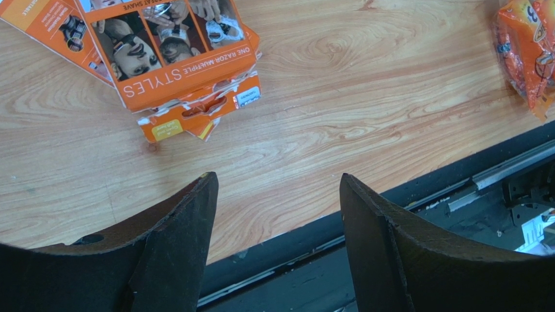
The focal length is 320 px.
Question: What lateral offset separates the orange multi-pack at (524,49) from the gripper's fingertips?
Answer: Right 30.0 cm

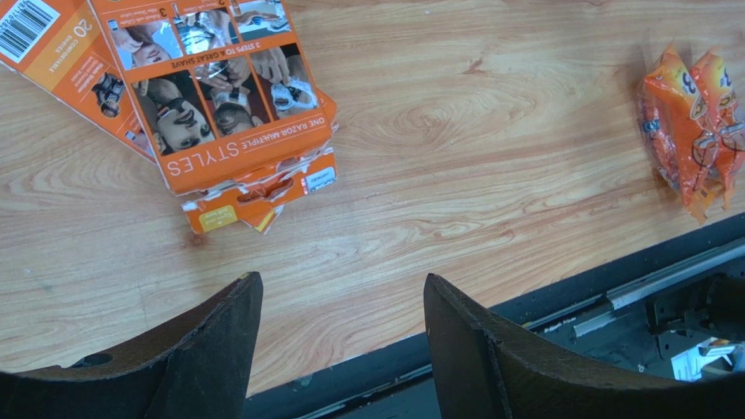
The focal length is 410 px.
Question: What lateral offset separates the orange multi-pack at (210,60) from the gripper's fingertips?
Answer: Left 7.3 cm

